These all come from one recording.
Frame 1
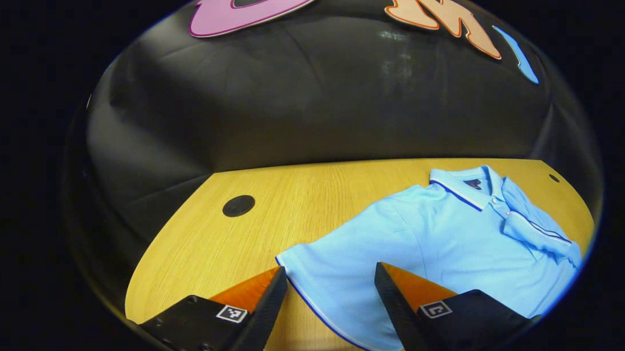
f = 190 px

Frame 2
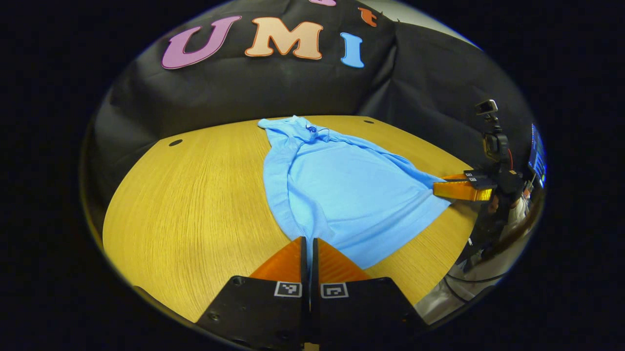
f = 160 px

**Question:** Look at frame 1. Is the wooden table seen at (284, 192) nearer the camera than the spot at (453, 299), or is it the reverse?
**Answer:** the spot at (453, 299)

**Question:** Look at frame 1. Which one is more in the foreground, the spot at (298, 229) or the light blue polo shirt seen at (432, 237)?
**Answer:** The nearer one is the light blue polo shirt seen at (432, 237).

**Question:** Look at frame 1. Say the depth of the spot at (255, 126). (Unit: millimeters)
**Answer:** Maybe 313 mm.

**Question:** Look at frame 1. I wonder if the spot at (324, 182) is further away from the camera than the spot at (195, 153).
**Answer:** no

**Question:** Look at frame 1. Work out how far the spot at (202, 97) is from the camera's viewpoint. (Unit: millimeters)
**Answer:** The camera is 276 mm from the spot at (202, 97).

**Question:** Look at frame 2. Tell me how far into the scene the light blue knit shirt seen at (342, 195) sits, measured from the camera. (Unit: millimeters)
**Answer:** 231 mm, roughly.

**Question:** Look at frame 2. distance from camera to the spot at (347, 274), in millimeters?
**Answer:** Roughly 84 mm.

